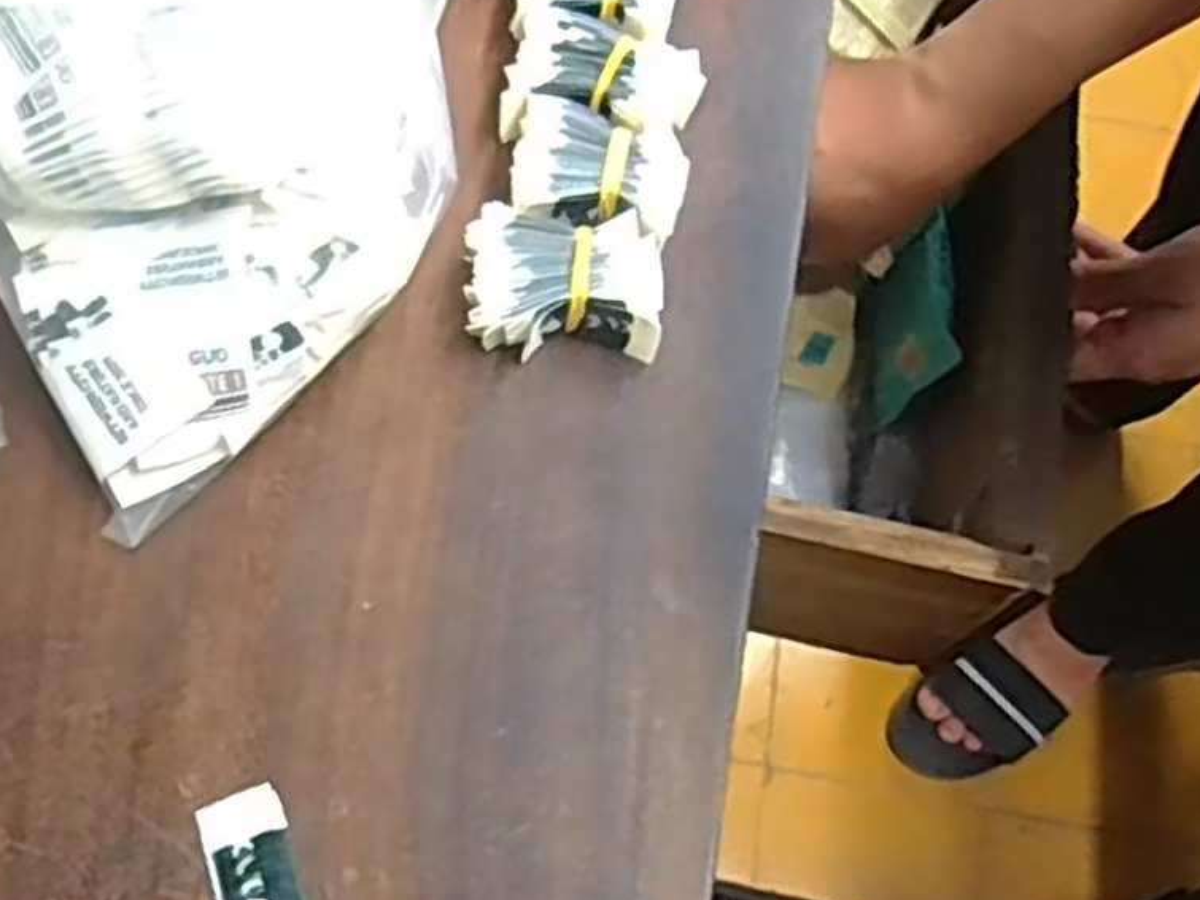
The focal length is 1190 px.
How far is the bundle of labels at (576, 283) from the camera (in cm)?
35.8
